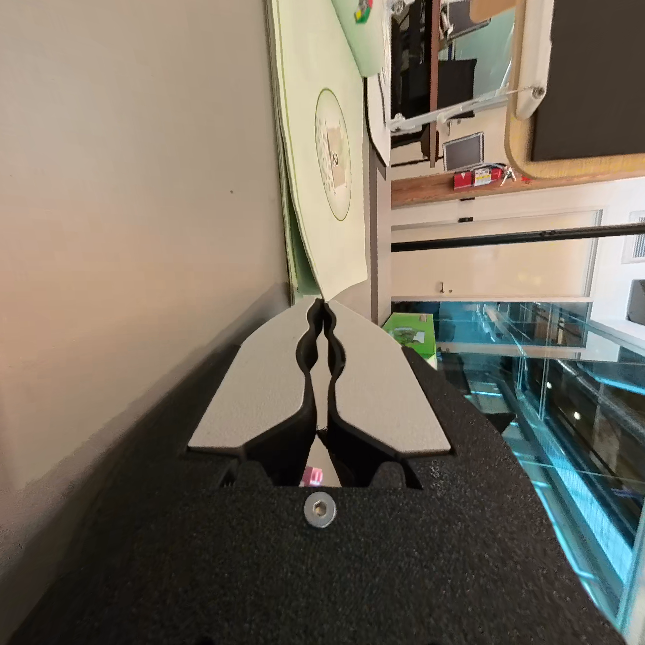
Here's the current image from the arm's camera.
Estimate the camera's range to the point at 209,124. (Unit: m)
0.091
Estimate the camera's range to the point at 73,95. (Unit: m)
0.056
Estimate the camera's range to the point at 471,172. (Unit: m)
1.974
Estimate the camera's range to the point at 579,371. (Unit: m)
3.735
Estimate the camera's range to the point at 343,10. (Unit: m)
0.195
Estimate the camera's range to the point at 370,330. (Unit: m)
0.104
